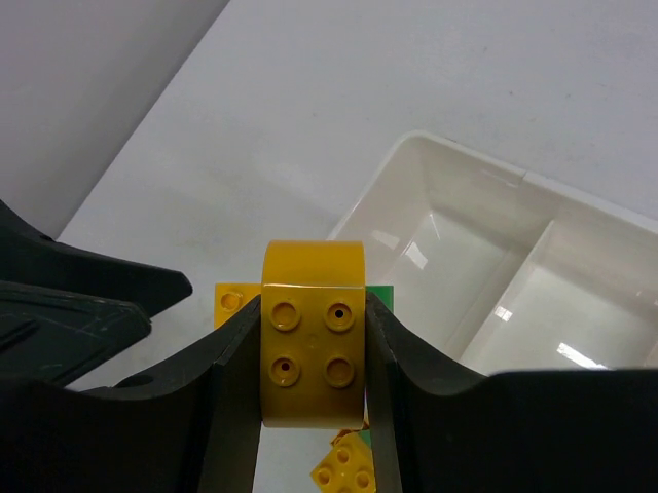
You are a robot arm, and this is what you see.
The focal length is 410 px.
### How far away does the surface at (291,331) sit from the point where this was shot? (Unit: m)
0.119 m

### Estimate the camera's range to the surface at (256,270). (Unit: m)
0.392 m

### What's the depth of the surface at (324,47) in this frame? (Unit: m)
0.459 m

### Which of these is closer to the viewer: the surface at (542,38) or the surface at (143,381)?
the surface at (143,381)

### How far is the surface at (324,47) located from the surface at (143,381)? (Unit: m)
0.462 m

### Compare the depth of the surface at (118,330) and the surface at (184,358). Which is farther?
the surface at (118,330)

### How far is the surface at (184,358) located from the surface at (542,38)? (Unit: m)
0.411 m

